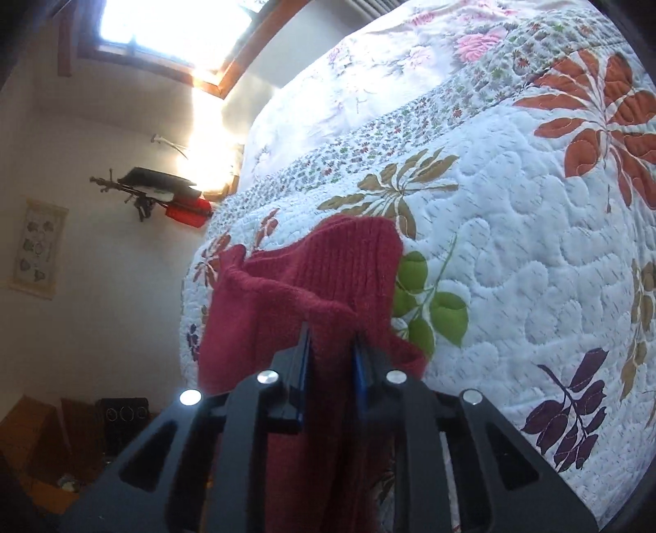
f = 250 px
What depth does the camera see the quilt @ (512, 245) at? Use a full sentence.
The quilt @ (512, 245) appears at a camera distance of 0.091 m.

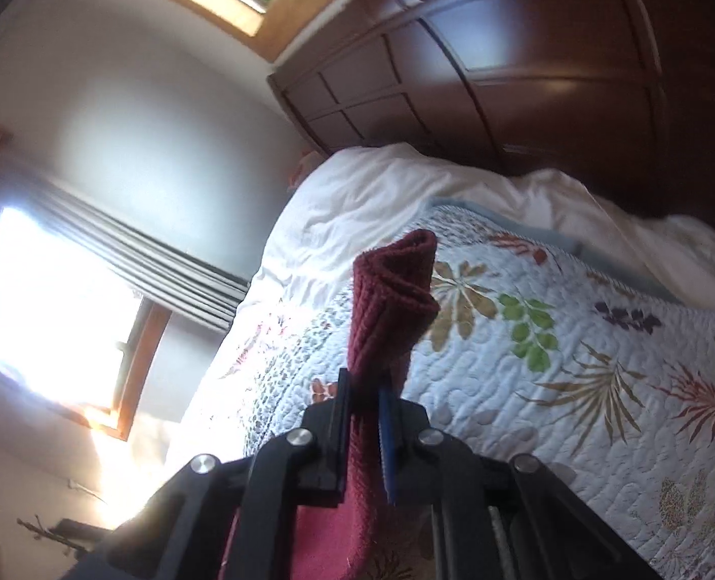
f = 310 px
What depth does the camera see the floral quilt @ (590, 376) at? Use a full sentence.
The floral quilt @ (590, 376) appears at a camera distance of 0.204 m.

